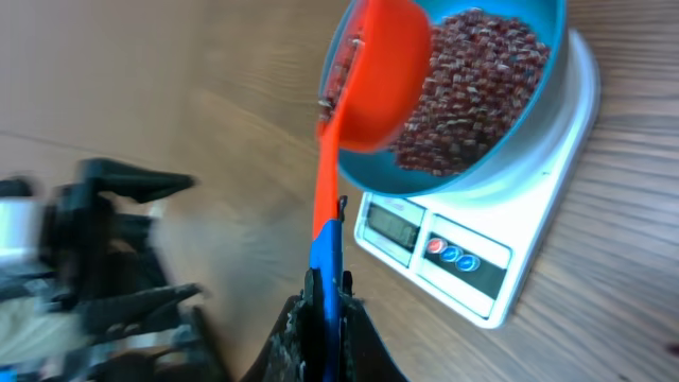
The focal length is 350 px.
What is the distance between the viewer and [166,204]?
35.62 inches

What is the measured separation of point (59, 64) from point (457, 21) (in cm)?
83.4

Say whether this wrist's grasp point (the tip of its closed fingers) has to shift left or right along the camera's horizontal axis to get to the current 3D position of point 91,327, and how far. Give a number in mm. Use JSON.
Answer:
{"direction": "left", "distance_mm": 171}

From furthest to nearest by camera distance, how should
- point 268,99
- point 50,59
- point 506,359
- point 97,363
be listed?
point 50,59, point 268,99, point 97,363, point 506,359

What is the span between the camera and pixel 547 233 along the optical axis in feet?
0.75

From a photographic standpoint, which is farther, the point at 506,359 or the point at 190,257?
the point at 190,257

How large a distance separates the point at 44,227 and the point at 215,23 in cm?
74.2

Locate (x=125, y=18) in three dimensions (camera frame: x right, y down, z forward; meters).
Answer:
(-0.465, -0.377, 0.751)

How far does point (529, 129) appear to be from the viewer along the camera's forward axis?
0.567 ft

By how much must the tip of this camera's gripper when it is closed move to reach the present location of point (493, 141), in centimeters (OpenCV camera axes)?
(9.9, -6.5, 12.1)

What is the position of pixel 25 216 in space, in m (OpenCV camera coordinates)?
(-0.190, 0.017, 0.208)

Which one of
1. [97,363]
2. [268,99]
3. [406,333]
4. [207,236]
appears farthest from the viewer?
[207,236]

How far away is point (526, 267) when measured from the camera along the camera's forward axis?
0.746ft

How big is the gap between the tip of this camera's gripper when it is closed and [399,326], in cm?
23.5

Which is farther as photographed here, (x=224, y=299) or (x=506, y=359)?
(x=224, y=299)

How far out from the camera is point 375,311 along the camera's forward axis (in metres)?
0.33

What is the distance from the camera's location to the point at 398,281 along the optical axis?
31.4cm

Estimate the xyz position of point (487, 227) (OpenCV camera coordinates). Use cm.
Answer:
(10.5, 2.6, 23.8)

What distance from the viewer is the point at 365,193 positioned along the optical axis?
334 millimetres

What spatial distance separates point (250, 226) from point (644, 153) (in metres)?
0.47

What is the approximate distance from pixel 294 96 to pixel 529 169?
360 millimetres

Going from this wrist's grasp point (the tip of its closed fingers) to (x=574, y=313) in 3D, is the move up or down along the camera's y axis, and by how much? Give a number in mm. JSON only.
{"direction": "down", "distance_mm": 42}

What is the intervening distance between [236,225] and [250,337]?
0.18 meters

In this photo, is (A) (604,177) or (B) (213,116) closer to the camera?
(A) (604,177)

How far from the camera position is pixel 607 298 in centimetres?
20.1

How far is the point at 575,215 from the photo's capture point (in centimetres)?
21.9

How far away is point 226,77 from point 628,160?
683mm
